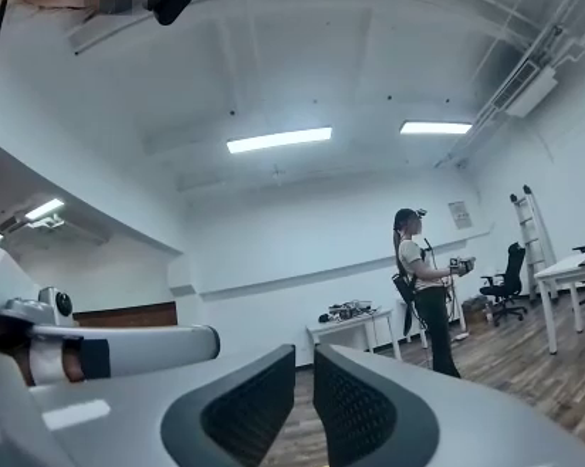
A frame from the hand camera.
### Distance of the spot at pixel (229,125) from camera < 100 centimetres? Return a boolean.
False

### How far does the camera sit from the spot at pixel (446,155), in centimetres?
About 337.2 centimetres from the camera.

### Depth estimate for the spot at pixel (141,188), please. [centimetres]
Its depth is about 234.1 centimetres.

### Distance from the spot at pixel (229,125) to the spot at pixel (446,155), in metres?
Close to 3.776 metres.

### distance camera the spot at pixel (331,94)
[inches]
About 95.1 inches.

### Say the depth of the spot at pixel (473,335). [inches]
It's roughly 82.7 inches from the lens.

